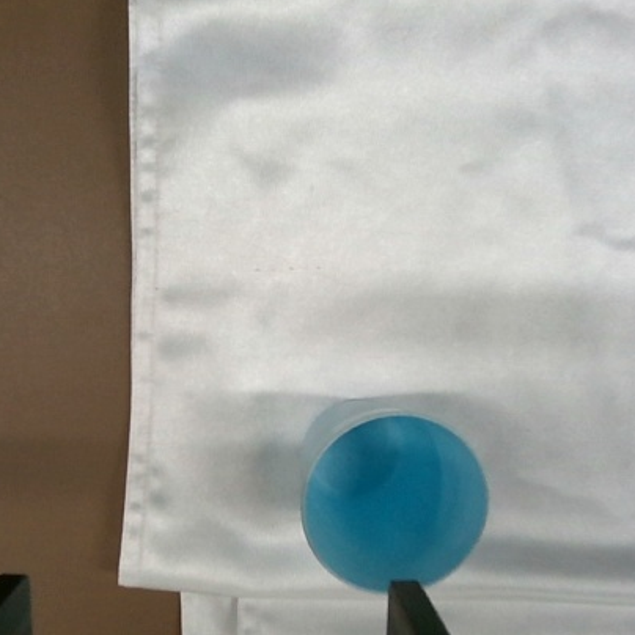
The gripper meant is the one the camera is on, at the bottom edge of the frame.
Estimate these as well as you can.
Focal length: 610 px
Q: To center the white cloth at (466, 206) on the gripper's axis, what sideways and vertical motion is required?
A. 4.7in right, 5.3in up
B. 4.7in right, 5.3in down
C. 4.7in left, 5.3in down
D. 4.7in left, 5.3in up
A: A
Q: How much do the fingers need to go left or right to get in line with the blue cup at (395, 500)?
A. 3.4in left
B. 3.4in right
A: B
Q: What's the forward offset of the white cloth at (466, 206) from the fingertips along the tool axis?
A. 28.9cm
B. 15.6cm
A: B
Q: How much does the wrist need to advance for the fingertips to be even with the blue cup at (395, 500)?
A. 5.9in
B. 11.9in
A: A
